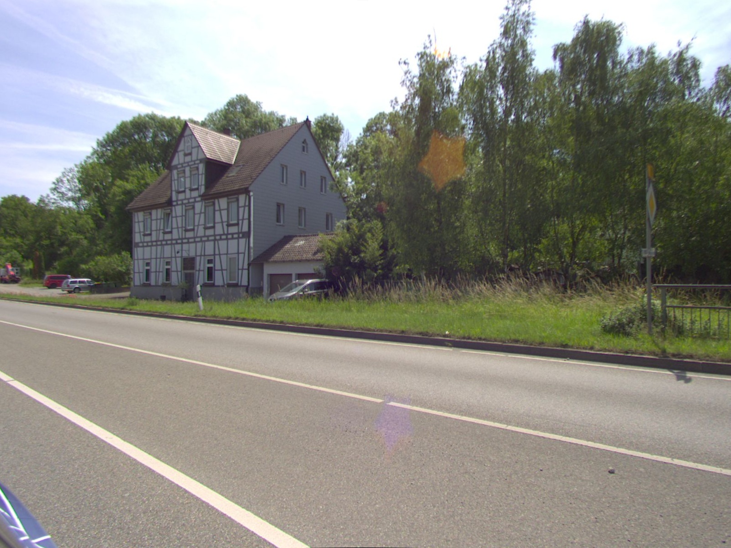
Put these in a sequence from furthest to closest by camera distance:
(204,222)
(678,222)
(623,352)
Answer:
(204,222) > (678,222) > (623,352)

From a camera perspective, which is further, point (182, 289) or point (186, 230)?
point (186, 230)

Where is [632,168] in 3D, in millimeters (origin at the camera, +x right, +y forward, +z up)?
(9937, 16971, 3835)

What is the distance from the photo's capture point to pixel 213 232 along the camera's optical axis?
3540 centimetres

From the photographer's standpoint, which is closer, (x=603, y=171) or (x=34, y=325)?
(x=34, y=325)

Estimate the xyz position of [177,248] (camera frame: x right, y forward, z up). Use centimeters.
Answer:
(-1566, 3800, 205)

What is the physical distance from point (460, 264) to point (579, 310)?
12.2 meters

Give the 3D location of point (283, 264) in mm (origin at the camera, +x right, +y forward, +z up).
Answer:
(-5659, 31172, 647)

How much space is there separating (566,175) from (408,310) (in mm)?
11871

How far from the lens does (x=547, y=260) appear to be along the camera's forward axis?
2082cm

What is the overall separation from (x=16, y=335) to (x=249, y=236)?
69.9 ft

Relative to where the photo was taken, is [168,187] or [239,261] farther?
[168,187]

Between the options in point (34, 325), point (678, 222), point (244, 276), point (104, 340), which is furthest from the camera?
point (244, 276)

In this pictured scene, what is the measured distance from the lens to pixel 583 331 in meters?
8.49

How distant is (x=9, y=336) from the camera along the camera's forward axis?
11.8m

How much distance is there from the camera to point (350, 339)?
10.7 m

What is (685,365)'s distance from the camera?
21.9ft

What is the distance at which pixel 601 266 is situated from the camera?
20049 mm

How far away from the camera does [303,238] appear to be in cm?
3406

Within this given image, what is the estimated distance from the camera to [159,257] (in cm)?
3957

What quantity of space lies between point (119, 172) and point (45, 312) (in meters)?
61.5

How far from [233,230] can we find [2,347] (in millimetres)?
24577

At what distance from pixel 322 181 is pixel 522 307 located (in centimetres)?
3117
